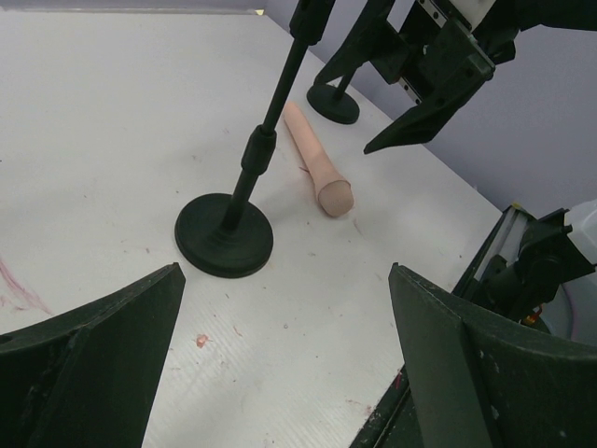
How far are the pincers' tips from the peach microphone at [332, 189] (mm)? 344 millimetres
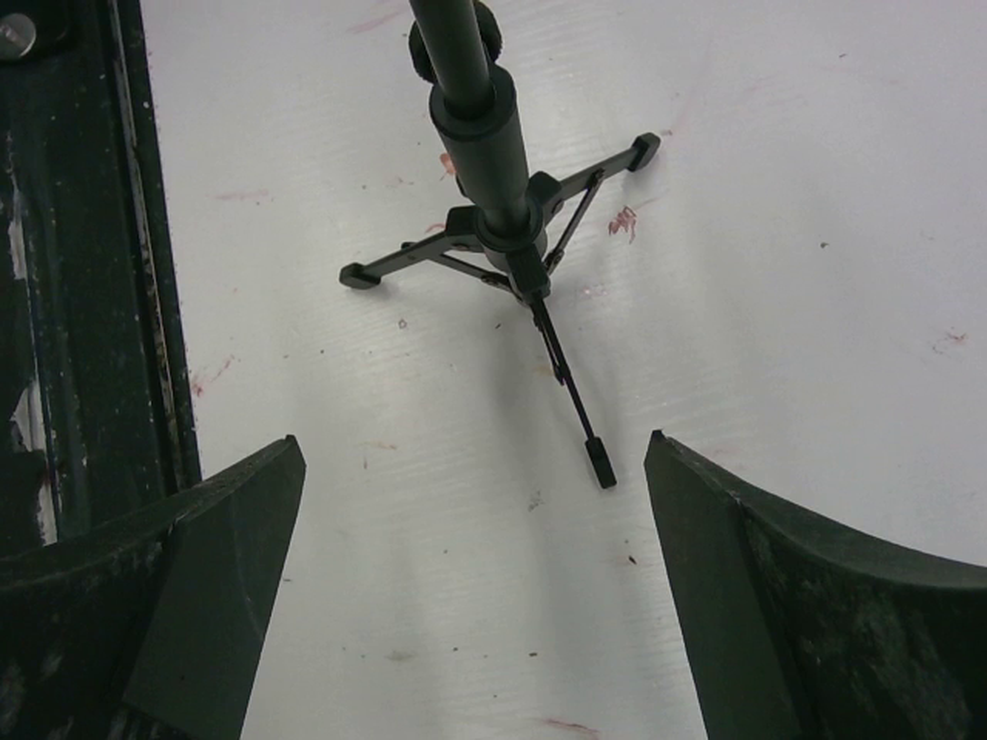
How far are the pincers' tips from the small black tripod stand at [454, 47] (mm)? 88 millimetres
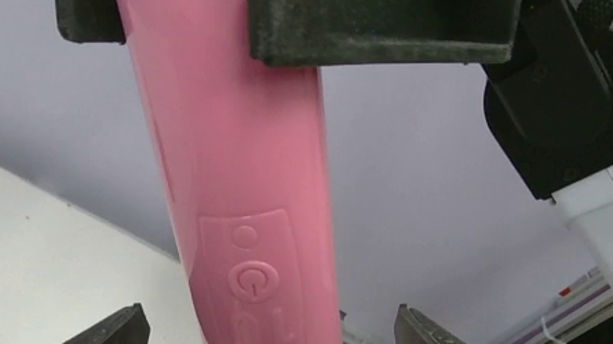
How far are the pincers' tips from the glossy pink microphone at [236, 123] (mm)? 75 millimetres
